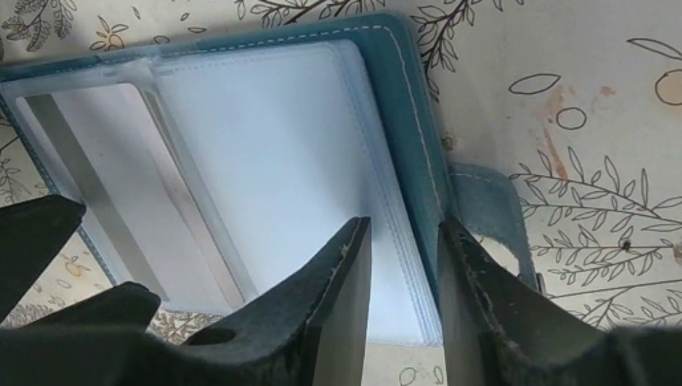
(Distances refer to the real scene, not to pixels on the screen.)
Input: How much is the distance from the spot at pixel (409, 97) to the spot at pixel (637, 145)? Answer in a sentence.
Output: I'd say 2.0 in.
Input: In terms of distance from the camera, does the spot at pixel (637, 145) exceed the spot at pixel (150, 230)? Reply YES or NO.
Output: NO
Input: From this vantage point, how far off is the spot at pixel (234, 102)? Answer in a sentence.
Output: I'd estimate 6.0 in.
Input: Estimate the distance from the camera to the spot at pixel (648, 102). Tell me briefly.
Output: 4.4 in from the camera.
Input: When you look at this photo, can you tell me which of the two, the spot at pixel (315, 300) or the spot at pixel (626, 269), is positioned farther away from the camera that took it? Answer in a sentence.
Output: That's the spot at pixel (626, 269).
